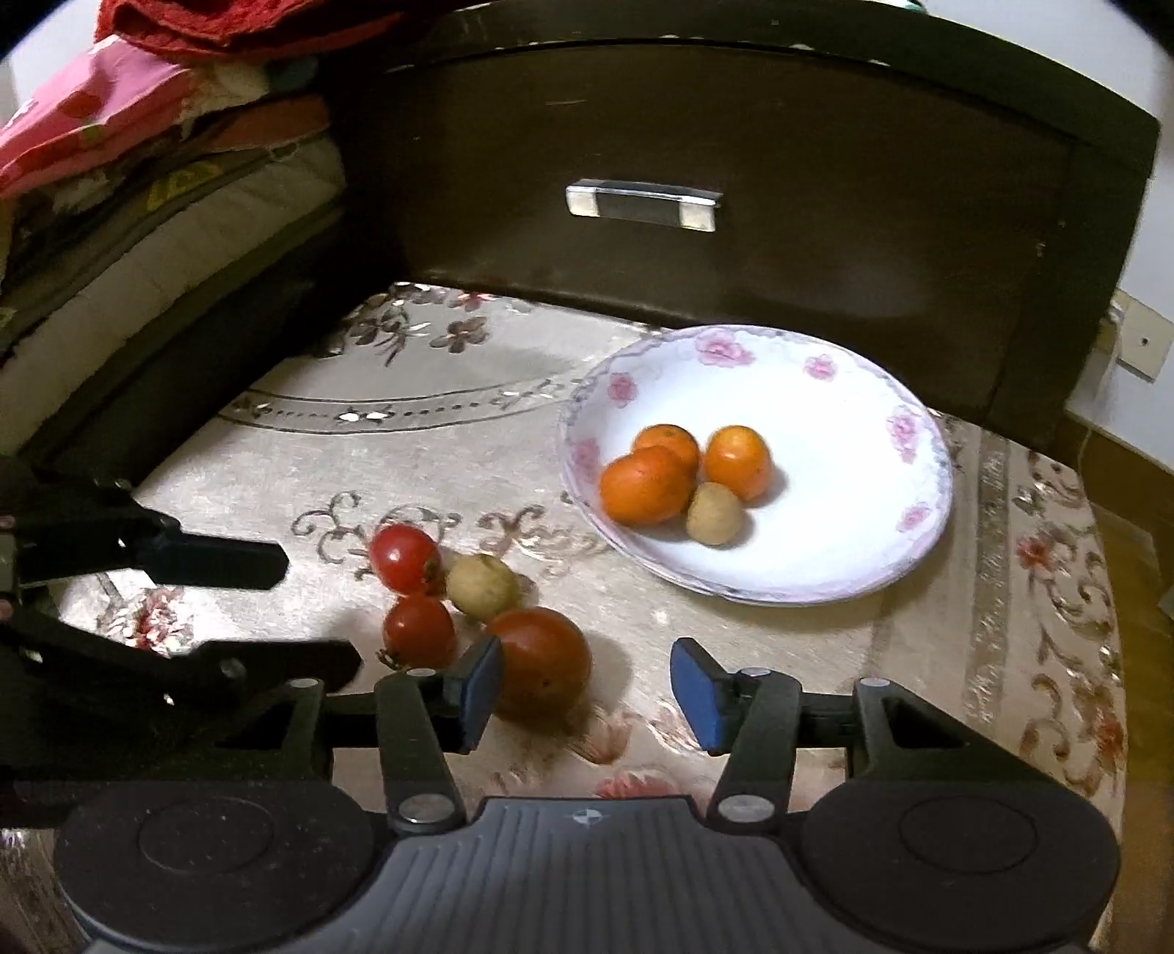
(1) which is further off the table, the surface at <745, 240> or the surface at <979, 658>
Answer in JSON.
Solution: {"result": "surface at <745, 240>"}
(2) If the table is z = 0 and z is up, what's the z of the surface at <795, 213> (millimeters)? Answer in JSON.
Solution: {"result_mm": 95}
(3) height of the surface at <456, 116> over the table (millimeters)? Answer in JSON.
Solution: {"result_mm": 147}
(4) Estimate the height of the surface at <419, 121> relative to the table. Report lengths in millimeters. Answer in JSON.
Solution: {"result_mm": 148}
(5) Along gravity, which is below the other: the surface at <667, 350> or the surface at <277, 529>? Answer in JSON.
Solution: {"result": "surface at <277, 529>"}
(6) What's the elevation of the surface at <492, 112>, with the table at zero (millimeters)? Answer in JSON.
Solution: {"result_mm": 147}
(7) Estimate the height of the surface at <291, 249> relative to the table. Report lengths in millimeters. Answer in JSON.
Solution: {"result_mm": 72}
